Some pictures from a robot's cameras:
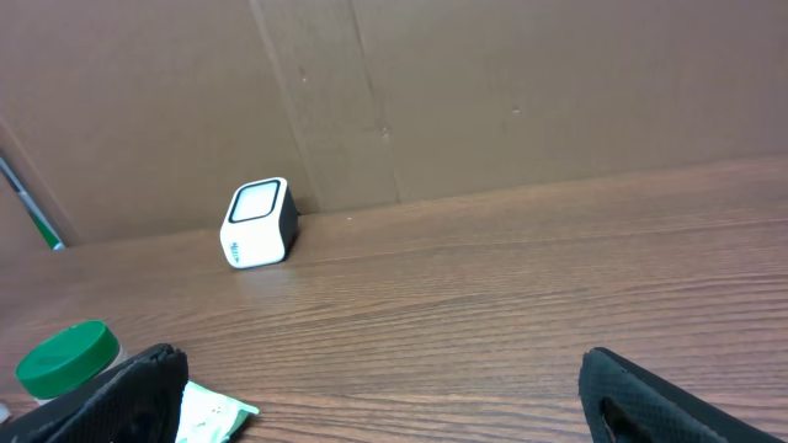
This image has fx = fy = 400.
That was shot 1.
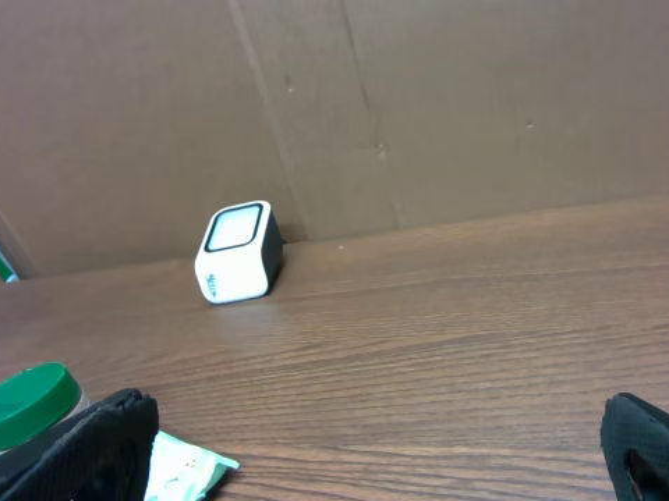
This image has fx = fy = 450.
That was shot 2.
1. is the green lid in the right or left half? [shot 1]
Left.
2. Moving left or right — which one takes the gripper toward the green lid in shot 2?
Left.
